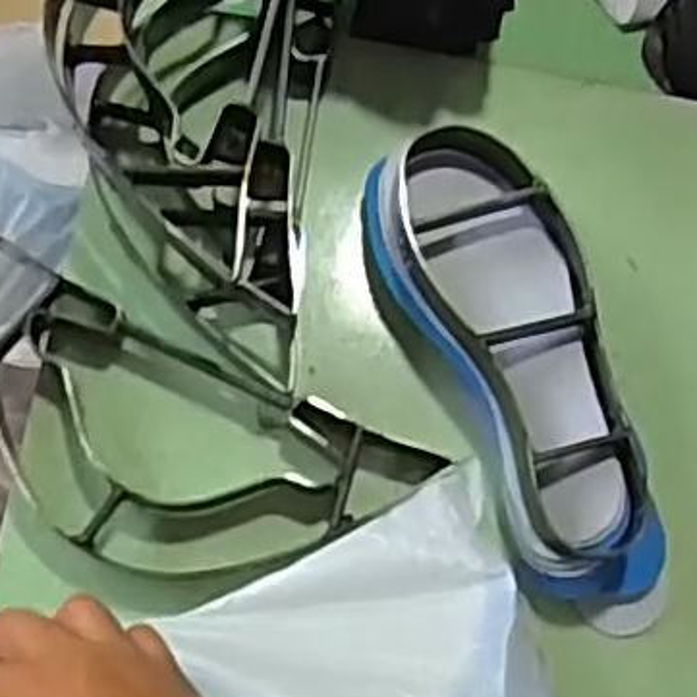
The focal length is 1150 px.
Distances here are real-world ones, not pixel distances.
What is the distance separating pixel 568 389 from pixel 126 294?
0.24 meters

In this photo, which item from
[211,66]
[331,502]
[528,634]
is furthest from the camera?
[211,66]

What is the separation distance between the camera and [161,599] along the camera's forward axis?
0.60m

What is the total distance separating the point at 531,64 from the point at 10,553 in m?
0.41

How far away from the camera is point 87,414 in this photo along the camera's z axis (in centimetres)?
62.9

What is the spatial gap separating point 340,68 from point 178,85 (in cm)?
9.4

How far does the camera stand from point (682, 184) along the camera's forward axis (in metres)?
0.68

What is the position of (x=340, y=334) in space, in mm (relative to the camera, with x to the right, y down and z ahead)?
(-4, -8, 648)

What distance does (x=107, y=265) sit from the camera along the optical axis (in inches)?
25.35

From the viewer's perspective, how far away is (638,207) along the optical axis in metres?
0.68

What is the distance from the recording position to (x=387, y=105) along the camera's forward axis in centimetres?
68.2

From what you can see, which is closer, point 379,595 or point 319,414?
point 379,595

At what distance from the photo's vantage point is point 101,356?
25.26 inches

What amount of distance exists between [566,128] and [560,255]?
0.11 metres

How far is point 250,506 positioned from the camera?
0.62 meters

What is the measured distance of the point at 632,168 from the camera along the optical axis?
2.247 ft

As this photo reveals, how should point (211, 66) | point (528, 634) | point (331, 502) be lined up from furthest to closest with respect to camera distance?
point (211, 66)
point (331, 502)
point (528, 634)

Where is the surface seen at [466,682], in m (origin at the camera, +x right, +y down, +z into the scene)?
(0.053, 0.151, 0.518)

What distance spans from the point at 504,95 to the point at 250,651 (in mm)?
362

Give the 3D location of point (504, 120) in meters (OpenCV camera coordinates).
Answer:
(0.094, -0.138, 0.691)

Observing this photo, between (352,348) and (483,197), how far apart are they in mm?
111

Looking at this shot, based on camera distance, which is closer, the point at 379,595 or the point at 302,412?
the point at 379,595
